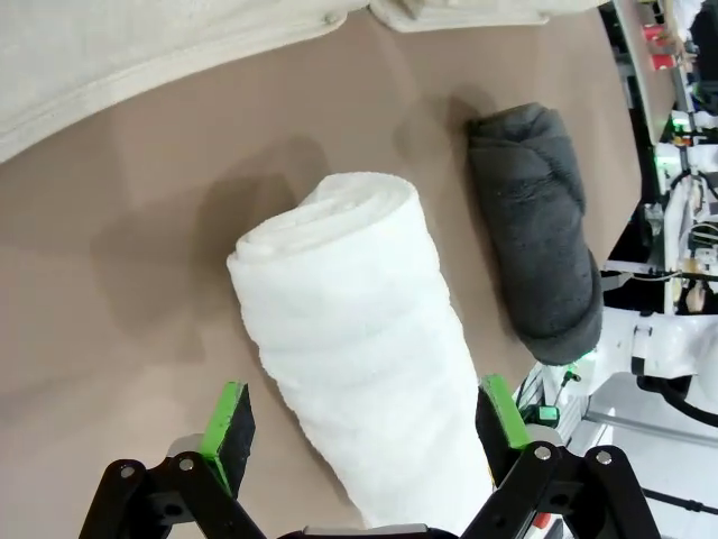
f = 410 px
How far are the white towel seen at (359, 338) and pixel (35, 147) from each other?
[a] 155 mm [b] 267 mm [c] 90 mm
a
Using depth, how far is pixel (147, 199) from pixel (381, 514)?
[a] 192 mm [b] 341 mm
a
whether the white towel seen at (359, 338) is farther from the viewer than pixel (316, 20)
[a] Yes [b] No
b
